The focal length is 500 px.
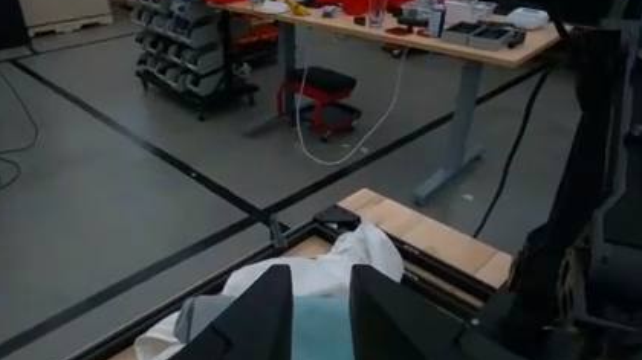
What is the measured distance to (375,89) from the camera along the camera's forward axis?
4.124m

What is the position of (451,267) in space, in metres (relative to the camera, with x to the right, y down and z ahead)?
(0.207, 0.141, 0.802)

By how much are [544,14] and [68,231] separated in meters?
2.619

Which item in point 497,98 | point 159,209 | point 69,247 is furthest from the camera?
point 497,98

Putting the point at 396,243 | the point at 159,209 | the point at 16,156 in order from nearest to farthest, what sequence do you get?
1. the point at 396,243
2. the point at 159,209
3. the point at 16,156

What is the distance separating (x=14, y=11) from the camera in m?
4.739

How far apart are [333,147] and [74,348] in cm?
197.0

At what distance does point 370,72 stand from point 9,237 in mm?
3196

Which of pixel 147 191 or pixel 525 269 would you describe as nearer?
pixel 525 269

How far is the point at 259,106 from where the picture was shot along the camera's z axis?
12.321ft

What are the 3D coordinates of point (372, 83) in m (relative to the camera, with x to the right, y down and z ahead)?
(0.419, -0.811, 4.261)

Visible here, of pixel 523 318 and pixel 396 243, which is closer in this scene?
pixel 523 318

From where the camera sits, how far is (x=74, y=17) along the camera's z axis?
5.368 meters

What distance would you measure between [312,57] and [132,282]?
3190mm

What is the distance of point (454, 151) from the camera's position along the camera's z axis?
285.1 cm

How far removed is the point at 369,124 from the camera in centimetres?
353.1

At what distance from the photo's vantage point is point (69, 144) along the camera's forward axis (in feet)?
10.152

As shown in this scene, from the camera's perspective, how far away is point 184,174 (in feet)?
9.286

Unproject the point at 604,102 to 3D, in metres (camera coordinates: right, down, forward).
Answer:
(0.249, -0.067, 0.459)

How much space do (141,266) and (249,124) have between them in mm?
1572

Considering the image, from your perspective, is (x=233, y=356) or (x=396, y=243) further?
(x=396, y=243)

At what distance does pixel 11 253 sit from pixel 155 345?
195.4cm

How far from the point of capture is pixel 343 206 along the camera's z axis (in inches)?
37.80
